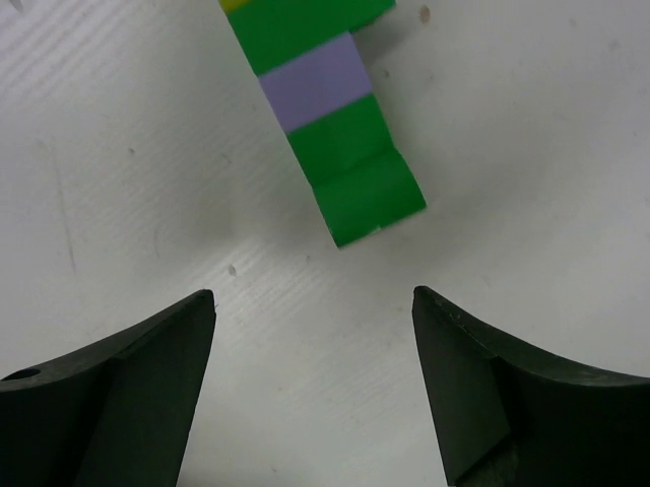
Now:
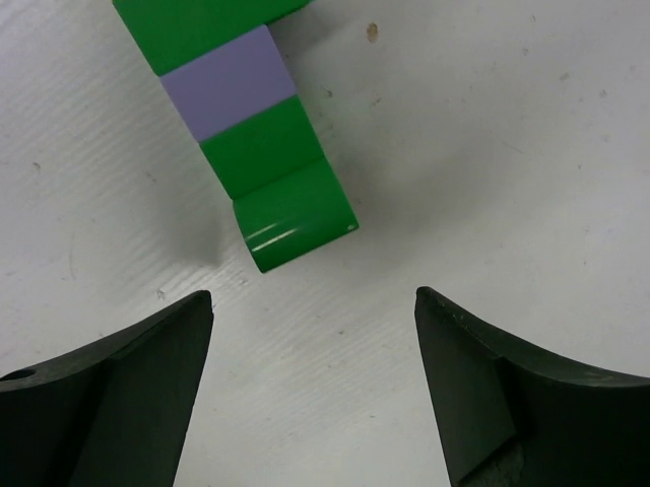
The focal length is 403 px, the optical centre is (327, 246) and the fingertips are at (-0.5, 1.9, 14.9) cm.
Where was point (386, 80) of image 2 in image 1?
[439, 59]
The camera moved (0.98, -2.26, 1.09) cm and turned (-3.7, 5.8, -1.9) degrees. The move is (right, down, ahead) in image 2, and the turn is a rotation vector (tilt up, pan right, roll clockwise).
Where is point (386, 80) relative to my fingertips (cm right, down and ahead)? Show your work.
Same point in image 1: (439, 59)
Lens distortion: small
With the camera's turn undone = (439, 59) rotated by (3.7, -5.8, 1.9) degrees = (406, 35)
Disparity in y = 35 - 80 = -45 px
Pixels from centre = 35 - 246 = -211 px
Depth = (focal length × move down - pixels from centre × move ahead) / disparity = (403 × (-2.26) - (-211) × 1.09) / (-45) = (-910.78 - (-229.99)) / (-45) = -680.79 / (-45) = 15.1 cm
Right of the camera = (x - centre x) × depth / focal length = (386 - 327) × 15.1 / 403 = 2.2 cm
Down from the camera = (y - centre y) × depth / focal length = (80 - 246) × 15.1 / 403 = -6.2 cm
Offset = (right, down, depth) - fingertips = (2.2, -6.2, 15.1) - (-0.5, 1.9, 14.9) = (2.7, -8.1, 0.2) cm
Between the fingers? no
